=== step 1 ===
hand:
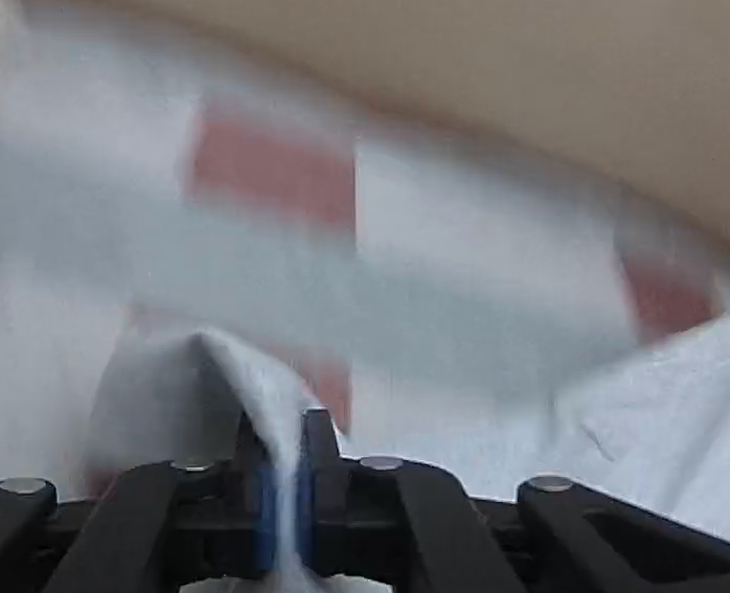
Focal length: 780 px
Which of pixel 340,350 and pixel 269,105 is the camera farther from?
pixel 269,105
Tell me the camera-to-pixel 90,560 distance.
7.8 centimeters
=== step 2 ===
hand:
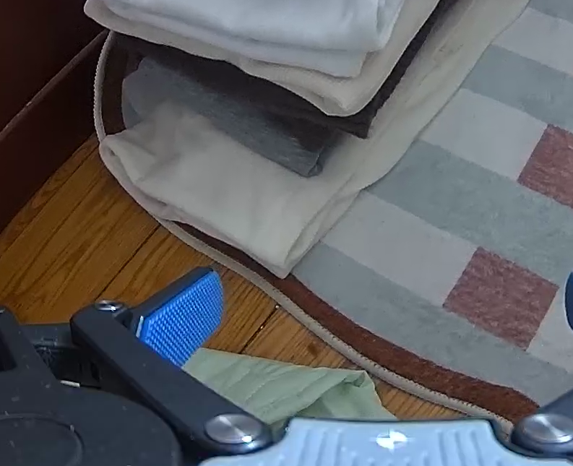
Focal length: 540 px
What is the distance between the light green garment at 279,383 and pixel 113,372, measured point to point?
29.0 centimeters
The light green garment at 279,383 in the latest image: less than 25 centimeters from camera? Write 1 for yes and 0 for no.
0
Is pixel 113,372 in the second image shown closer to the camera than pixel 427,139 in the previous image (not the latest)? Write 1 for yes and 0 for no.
1
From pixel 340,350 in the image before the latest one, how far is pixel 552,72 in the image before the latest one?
20.1 centimeters
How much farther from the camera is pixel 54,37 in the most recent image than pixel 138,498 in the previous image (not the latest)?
36.1 centimeters
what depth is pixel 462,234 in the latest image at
38.0 centimeters
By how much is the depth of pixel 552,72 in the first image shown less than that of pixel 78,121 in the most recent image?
14.6 centimeters
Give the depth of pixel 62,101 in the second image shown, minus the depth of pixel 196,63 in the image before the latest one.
13.7 centimeters
